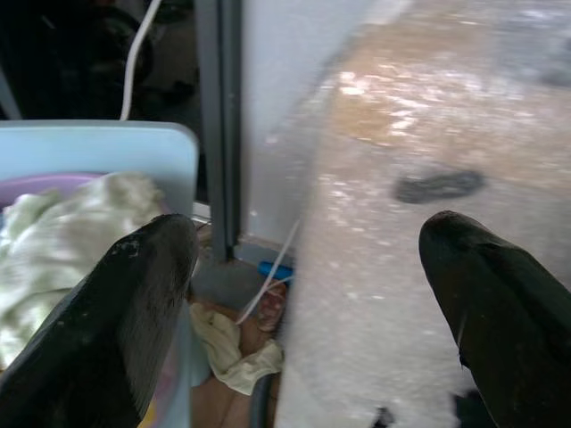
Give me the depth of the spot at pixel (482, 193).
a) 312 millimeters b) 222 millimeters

b

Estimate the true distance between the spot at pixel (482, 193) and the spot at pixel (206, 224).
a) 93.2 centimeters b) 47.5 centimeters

a

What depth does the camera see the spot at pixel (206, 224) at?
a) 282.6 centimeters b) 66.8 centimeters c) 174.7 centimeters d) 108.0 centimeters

d

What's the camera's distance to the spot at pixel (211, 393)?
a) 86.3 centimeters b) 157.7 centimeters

a

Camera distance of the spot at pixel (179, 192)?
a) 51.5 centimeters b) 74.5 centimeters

a

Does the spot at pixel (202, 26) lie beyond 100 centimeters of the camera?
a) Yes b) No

b

